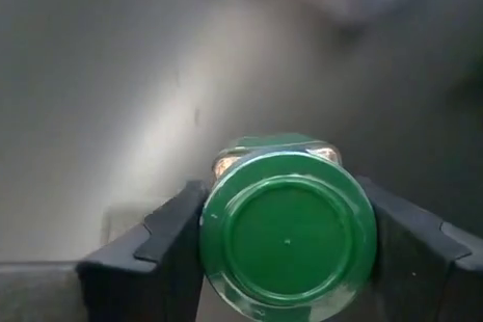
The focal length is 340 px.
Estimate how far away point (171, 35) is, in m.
0.302
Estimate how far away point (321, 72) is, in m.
0.312
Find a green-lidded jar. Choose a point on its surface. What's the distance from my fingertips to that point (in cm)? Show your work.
Where the fingertips would meet: pixel (278, 197), depth ≈ 11.0 cm
Green-lidded jar: pixel (289, 221), depth ≈ 7.9 cm
Ahead = object depth - fingertip depth = 7.9 - 11.0 = -3.1 cm
Right of the fingertips ≈ 0.0 cm
Down from the fingertips ≈ 0.0 cm
Total distance = sqrt(ahead^2 + right^2 + down^2) = sqrt((-3.1)^2 + 0.0^2 + 0.0^2) = 3.1 cm
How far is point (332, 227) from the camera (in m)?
0.078
